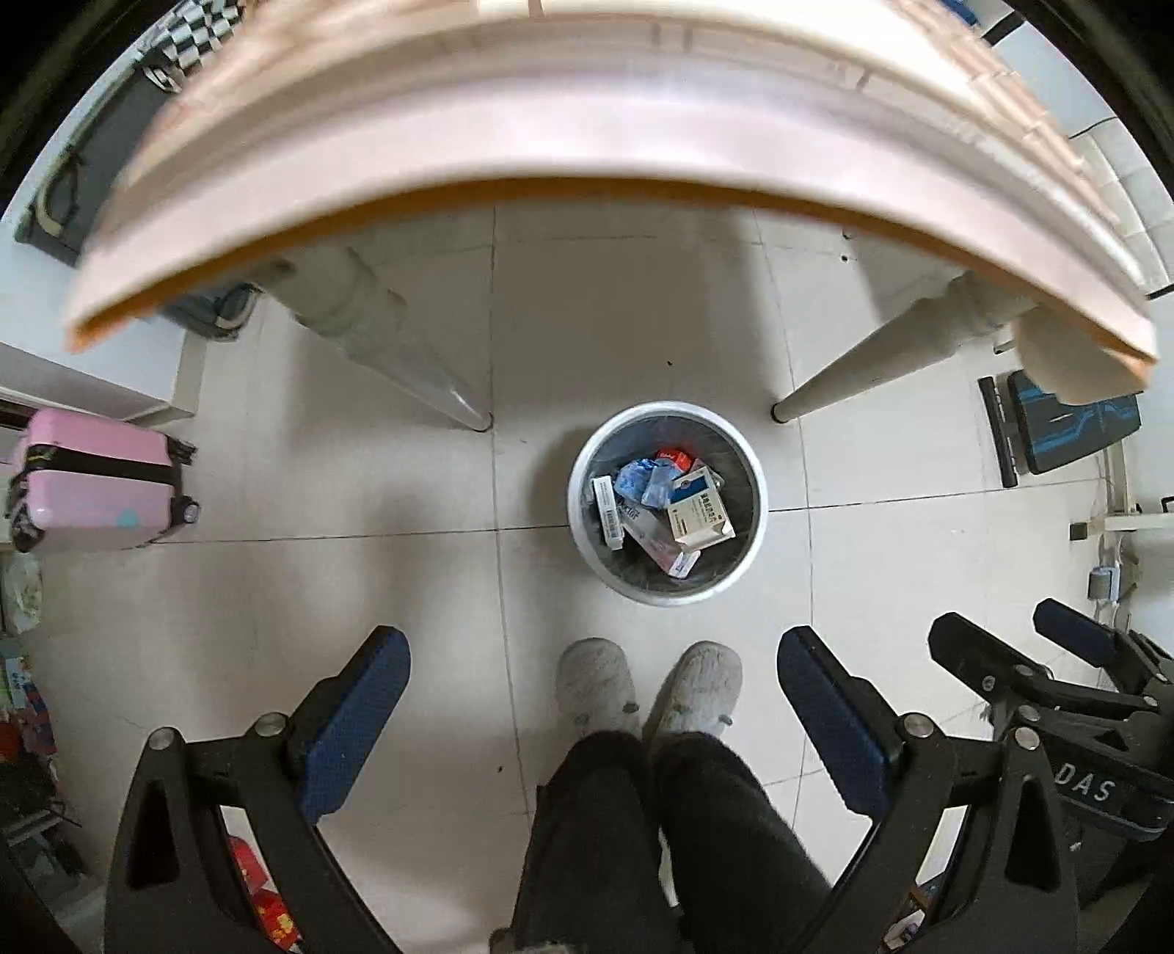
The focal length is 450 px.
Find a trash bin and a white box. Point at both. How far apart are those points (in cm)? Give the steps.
Trash bin: pixel (642, 428), depth ≈ 61.0 cm
White box: pixel (698, 518), depth ≈ 56.8 cm
Offset across the image ≈ 13.9 cm
Depth offset = 61.0 - 56.8 = 4.2 cm
Distance = √(offset across the image² + depth offset²) = √(13.9² + 4.2²) = 14.5 cm
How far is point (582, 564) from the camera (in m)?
0.788
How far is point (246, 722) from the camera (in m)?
0.737
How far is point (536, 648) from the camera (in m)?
0.773
